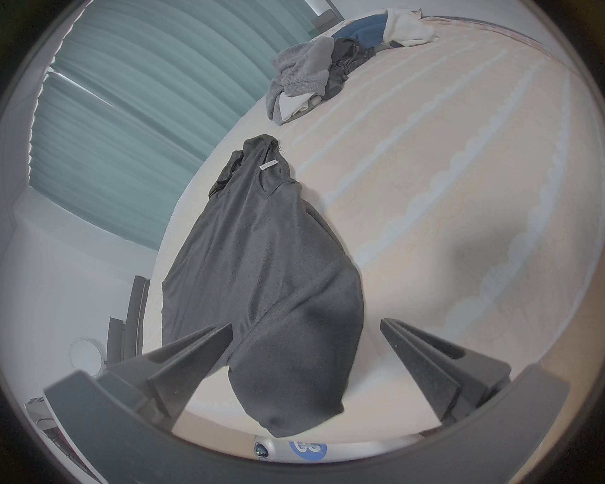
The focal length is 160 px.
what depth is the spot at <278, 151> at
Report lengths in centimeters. 28.2
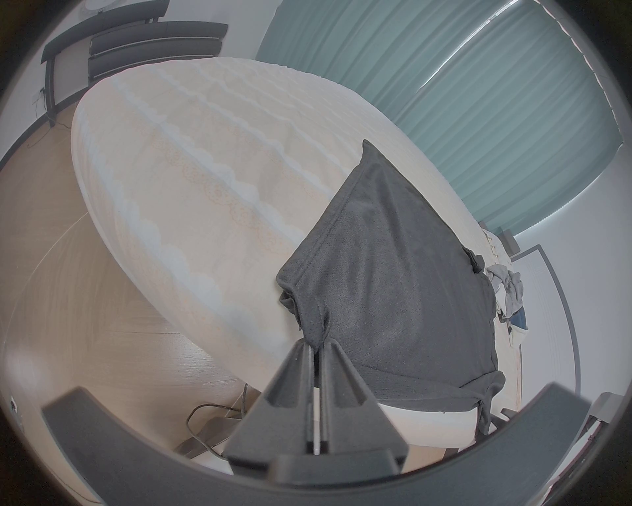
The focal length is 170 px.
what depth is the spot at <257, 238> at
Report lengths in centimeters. 12.2
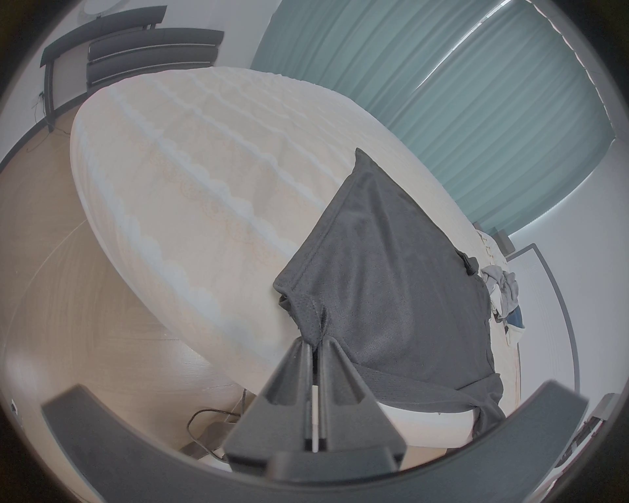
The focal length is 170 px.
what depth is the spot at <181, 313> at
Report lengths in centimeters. 9.6
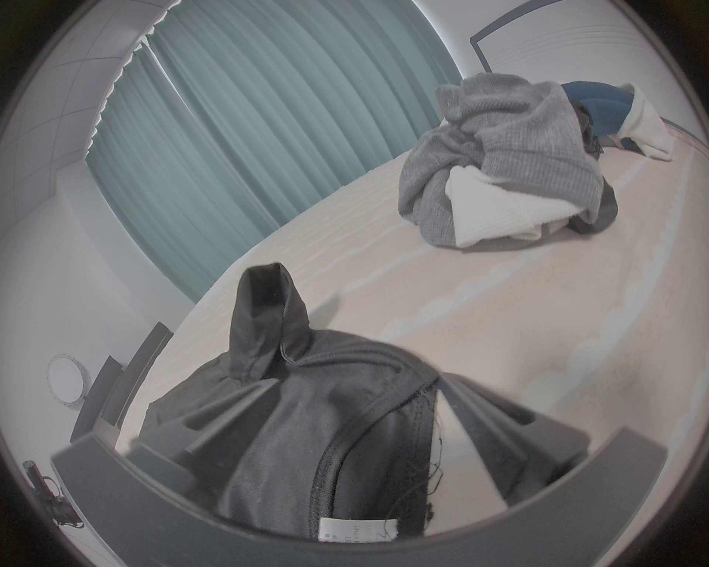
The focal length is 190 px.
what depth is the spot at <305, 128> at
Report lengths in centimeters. 101.1
